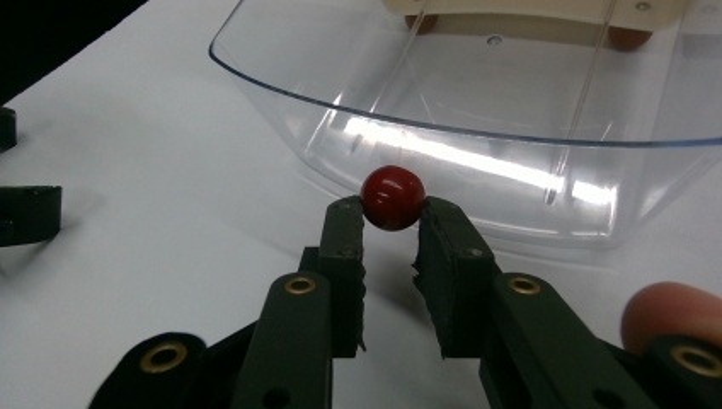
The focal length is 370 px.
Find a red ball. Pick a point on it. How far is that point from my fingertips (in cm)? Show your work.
Where the fingertips would meet: at (389, 225), depth: about 11.2 cm
Red ball: at (392, 198), depth: about 9.1 cm
Ahead = object depth - fingertip depth = 9.1 - 11.2 = -2.1 cm
Right of the fingertips: about -0.1 cm
Down from the fingertips: about -0.8 cm
Distance = sqrt(ahead^2 + right^2 + down^2) = sqrt((-2.1)^2 + (-0.1)^2 + (-0.8)^2) = 2.2 cm
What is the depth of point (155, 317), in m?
0.131
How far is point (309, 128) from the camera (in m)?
0.171
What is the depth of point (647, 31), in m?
0.148
